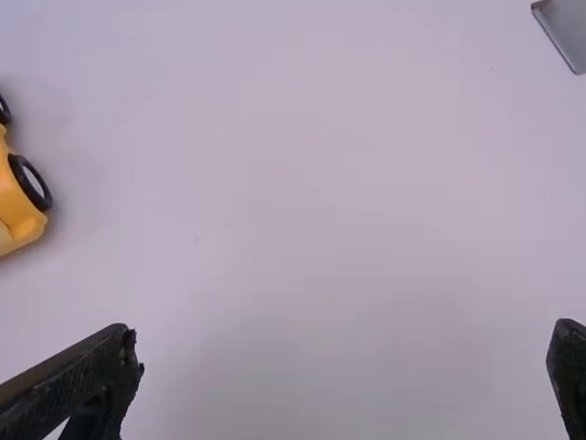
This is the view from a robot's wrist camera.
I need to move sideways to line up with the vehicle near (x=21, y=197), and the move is 13cm left.
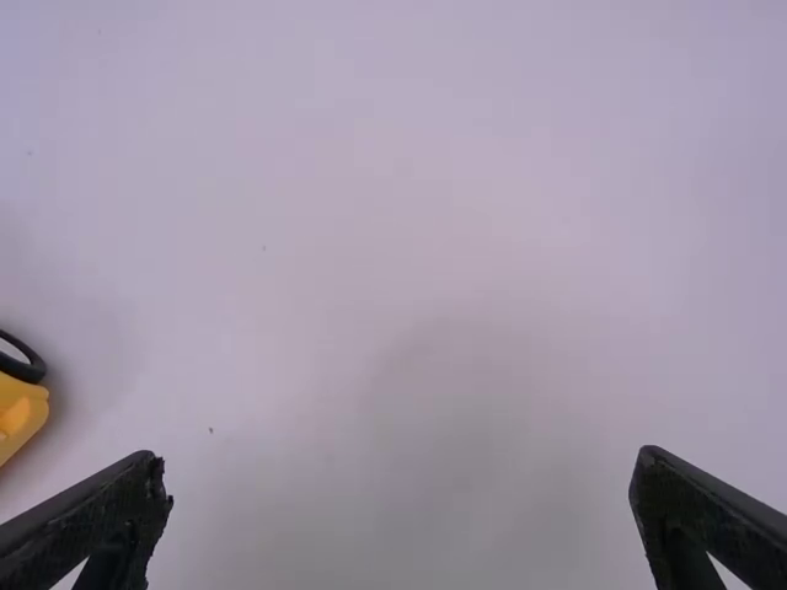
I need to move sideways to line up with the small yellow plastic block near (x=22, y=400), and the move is 10cm left.
